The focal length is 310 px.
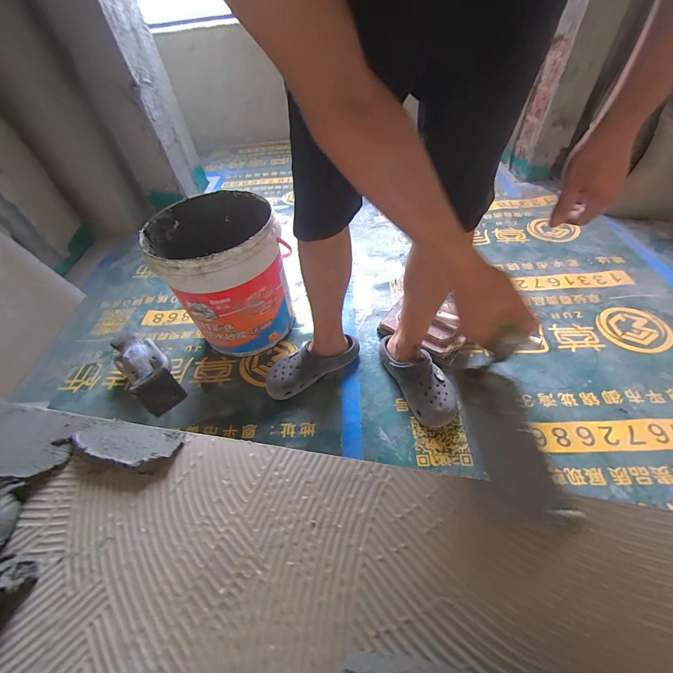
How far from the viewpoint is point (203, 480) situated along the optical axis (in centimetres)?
33.3

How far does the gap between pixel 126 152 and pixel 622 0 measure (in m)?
1.867

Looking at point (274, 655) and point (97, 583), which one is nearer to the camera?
point (274, 655)

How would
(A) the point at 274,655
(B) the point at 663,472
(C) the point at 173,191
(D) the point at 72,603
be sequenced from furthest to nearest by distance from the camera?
1. (C) the point at 173,191
2. (B) the point at 663,472
3. (D) the point at 72,603
4. (A) the point at 274,655

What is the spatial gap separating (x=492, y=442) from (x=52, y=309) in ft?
4.594

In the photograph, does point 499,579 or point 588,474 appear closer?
point 499,579

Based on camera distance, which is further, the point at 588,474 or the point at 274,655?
the point at 588,474

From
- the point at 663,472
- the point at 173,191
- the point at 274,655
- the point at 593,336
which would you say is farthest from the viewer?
the point at 173,191

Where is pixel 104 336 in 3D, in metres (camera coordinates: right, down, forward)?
(-0.728, 0.001, 0.981)

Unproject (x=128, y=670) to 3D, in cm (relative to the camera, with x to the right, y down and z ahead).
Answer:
(-16.2, 25.9, 24.2)

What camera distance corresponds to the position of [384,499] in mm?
308

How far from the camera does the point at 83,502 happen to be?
12.87 inches

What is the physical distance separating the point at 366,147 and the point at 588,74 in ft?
4.544

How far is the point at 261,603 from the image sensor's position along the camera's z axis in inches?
10.36

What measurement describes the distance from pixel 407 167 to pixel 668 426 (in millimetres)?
799

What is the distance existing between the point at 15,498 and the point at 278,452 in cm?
27.1

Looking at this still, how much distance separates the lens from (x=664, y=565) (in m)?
0.257

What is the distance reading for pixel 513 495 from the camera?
30.0cm

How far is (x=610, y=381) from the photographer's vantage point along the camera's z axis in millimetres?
750

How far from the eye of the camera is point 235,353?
87.7cm

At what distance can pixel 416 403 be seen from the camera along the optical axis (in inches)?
27.64

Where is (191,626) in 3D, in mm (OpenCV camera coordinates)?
(-120, 239, 258)

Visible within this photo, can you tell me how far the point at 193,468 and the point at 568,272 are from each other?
45.87 inches
